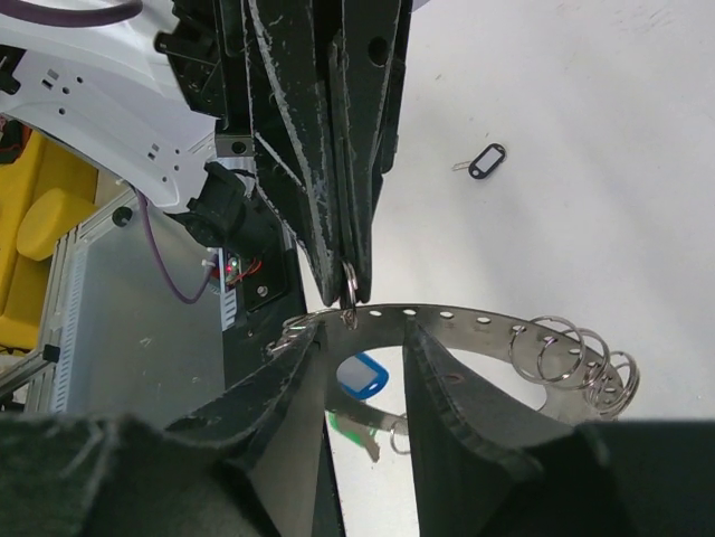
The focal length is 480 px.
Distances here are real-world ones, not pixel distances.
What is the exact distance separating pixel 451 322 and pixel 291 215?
0.076 m

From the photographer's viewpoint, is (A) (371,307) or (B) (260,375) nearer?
(B) (260,375)

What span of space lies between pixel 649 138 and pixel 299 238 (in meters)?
0.408

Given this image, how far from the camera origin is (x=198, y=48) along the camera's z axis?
27.5cm

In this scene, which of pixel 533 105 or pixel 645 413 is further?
pixel 533 105

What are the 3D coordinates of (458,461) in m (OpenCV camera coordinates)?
(0.012, 0.022, 0.054)

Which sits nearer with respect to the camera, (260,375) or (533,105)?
(260,375)

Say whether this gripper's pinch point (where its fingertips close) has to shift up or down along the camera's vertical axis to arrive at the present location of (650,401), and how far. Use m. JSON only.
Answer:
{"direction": "down", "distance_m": 0.081}

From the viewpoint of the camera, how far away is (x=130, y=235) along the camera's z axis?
2.867 ft

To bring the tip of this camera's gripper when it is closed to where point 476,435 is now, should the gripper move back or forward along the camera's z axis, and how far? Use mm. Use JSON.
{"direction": "back", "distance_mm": 84}

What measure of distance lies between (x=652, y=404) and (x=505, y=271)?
0.548 feet

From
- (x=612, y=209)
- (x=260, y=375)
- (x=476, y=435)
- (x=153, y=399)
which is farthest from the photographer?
(x=153, y=399)

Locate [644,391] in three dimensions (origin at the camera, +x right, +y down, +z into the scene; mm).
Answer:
(219, 93, 359)

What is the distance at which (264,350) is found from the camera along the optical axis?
583mm

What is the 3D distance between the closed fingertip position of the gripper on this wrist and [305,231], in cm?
4.9

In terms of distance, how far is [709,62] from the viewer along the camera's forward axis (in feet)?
1.443

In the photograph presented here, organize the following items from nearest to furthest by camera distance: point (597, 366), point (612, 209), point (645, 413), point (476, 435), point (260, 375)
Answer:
point (476, 435) < point (260, 375) < point (597, 366) < point (645, 413) < point (612, 209)

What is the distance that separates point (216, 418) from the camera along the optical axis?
0.075 m

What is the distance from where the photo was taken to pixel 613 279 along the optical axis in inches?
15.96

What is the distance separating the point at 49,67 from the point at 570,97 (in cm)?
49.5

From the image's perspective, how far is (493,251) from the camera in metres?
0.478

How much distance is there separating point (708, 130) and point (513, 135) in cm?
17.8

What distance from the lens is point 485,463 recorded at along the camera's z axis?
42 mm

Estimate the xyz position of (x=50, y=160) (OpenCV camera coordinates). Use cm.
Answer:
(-165.3, -58.1, 262.6)

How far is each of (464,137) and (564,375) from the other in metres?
0.412

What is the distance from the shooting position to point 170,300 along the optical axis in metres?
0.731

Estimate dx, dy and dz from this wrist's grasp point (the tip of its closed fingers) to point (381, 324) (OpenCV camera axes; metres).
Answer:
(0.006, 0.001, 0.023)
